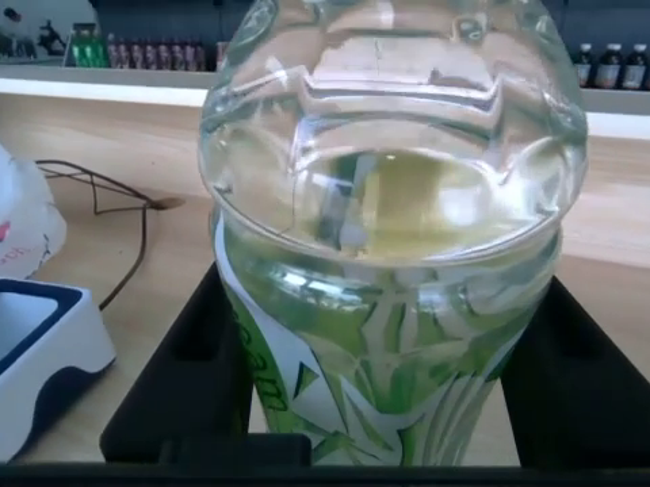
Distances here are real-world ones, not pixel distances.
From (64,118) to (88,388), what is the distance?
59.2cm

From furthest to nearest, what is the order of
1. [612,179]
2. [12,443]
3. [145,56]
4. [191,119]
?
[145,56]
[191,119]
[612,179]
[12,443]

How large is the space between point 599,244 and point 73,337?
0.495 meters

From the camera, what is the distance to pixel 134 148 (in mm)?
732

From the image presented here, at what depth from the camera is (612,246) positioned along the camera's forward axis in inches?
18.09

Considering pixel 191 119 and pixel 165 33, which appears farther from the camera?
pixel 165 33

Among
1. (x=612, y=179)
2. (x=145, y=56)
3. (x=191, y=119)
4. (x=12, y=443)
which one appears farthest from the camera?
(x=145, y=56)

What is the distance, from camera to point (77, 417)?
313 millimetres

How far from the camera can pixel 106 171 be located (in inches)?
29.98

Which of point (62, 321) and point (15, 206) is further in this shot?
point (15, 206)

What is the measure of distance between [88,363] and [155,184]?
0.463 metres

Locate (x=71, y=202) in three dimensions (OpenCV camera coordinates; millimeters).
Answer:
(-368, -60, 657)

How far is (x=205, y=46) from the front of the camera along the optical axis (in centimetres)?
205.0

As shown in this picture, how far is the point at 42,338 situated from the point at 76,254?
0.259 metres

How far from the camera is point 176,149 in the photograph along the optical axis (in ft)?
2.279

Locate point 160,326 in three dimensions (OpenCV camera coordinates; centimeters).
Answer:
(-14.5, 7.4, 39.8)

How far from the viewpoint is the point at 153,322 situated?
403 millimetres

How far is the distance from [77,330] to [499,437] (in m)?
0.296

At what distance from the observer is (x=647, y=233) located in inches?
17.29

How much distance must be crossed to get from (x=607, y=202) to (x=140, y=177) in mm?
673

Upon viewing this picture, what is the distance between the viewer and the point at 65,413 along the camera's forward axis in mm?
317

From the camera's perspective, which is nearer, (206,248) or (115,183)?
(206,248)

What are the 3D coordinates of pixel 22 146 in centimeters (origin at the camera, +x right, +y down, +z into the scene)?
(-55.1, -17.7, 82.6)
